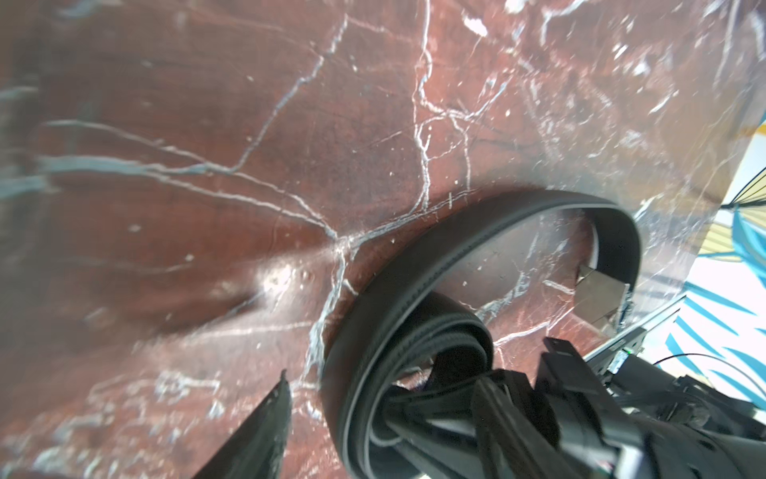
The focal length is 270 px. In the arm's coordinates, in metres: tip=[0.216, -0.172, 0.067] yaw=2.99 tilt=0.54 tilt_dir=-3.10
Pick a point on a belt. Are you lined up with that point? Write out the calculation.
Belt: pixel (381, 345)
Going straight down, the gripper lands at: (329, 309)
Gap right in the picture ≈ 0.014 m
Gap up in the picture ≈ -0.007 m
Picture right, in the arm's axes = (cos(yaw), sin(yaw)) = (cos(2.99), sin(2.99)) = (-0.989, 0.151)
Picture up, in the arm's axes = (-sin(yaw), cos(yaw)) = (-0.151, -0.989)
Move = gap right × picture right + gap up × picture up = 0.014 × (-0.989, 0.151) + (-0.007) × (-0.151, -0.989) = (-0.013, 0.009) m
New position = tip + move = (0.216, -0.172) + (-0.013, 0.009) = (0.203, -0.163) m
Distance to move = √((-0.013)² + 0.009²) = 0.016 m
Lined up (within 0.02 m)? 0.016 < 0.02, so yes
